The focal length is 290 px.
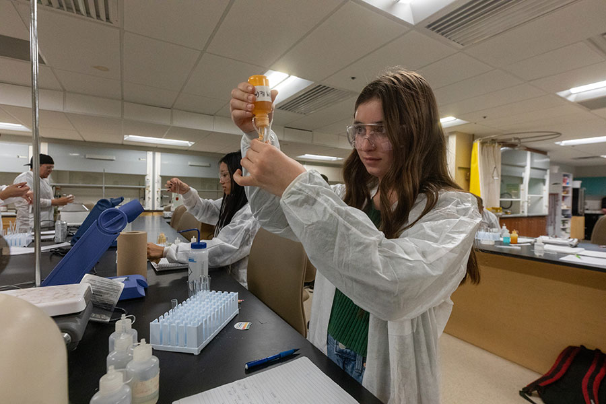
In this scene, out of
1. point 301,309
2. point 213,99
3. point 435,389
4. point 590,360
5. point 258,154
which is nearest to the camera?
point 258,154

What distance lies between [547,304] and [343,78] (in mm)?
2579

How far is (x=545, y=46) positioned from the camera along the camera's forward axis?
2.26 metres

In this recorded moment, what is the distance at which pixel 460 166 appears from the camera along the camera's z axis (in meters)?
5.33

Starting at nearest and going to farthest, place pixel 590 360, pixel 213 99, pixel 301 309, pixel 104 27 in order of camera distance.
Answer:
pixel 301 309, pixel 590 360, pixel 104 27, pixel 213 99

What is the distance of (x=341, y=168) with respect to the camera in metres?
1.07

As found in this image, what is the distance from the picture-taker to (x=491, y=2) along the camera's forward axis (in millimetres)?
1833

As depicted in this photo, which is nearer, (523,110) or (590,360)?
(590,360)

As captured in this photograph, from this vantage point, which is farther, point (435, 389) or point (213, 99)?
point (213, 99)

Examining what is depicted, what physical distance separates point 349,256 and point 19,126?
22.5 ft

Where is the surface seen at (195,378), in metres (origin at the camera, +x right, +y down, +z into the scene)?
(-0.21, 0.35, 0.57)

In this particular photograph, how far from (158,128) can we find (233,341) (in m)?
4.85

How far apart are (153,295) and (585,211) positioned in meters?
12.7

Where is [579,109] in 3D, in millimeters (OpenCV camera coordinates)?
(3621, -1213, 3762)

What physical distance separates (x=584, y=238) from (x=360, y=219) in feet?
37.1

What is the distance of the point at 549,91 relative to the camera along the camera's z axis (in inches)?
125

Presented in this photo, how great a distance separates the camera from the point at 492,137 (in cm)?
522

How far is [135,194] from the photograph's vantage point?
22.8ft

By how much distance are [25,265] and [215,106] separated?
3.26 metres

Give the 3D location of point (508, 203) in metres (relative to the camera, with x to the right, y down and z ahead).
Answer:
(4.76, 0.02, 6.64)

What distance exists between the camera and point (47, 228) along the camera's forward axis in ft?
9.07

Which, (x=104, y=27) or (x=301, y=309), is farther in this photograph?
(x=104, y=27)

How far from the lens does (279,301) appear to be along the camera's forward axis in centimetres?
122
